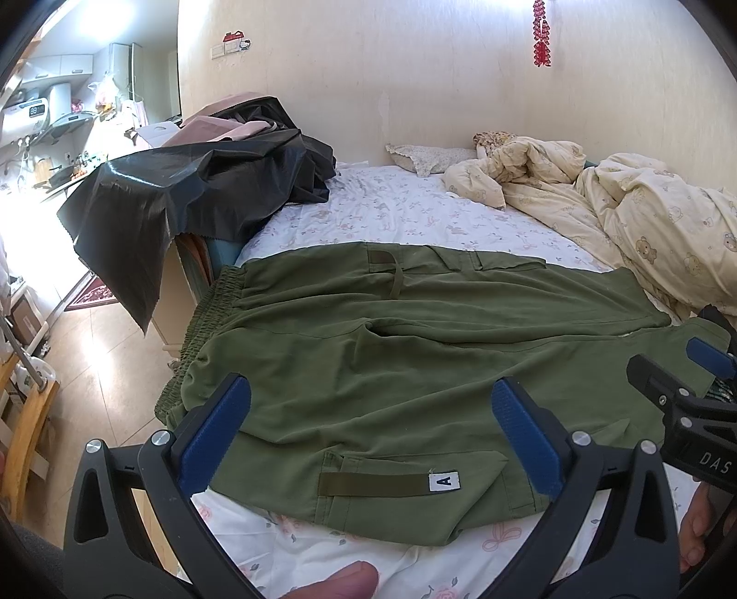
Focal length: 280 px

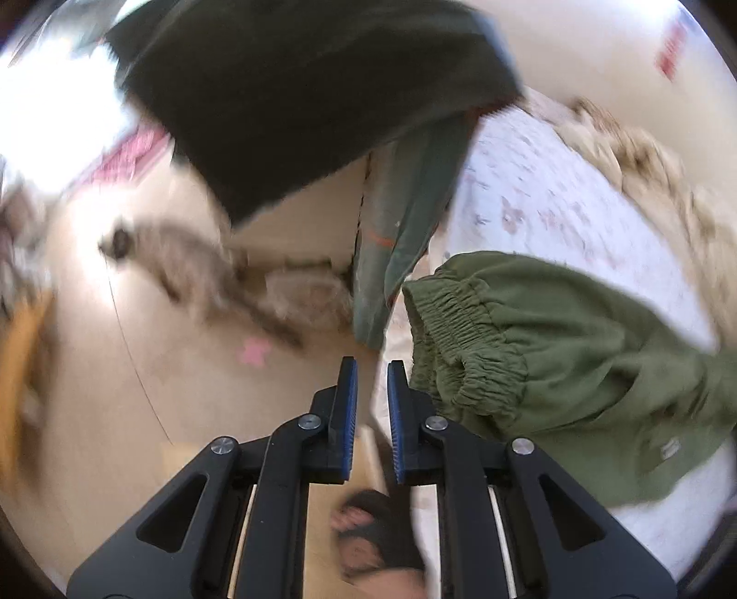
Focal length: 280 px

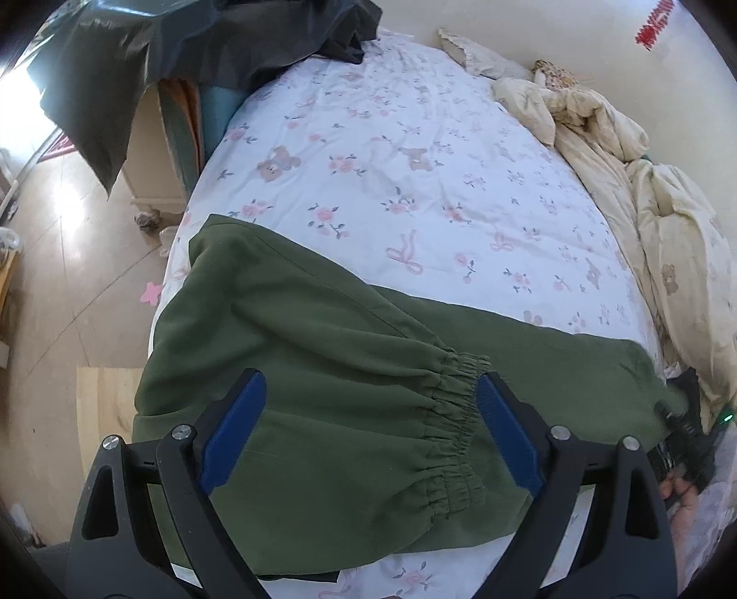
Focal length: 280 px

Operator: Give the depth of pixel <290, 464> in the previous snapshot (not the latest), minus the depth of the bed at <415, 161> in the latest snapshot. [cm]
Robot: -35.0 cm
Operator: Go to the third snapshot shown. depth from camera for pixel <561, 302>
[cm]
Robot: 37.9 cm
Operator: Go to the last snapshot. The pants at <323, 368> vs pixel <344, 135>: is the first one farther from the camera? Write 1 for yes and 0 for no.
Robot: 0
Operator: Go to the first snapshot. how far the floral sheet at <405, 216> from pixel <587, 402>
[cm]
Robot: 66.0 cm
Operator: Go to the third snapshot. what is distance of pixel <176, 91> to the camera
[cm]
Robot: 18.9 cm
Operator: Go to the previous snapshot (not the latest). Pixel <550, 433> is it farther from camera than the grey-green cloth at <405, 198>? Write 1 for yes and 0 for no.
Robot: 0
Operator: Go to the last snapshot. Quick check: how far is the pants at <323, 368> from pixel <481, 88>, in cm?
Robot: 104.0 cm
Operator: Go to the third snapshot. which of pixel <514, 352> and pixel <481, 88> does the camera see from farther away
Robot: pixel <481, 88>
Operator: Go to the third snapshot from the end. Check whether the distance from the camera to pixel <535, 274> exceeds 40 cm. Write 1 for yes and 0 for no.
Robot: 1
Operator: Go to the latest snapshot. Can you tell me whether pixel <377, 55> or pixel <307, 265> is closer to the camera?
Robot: pixel <307, 265>
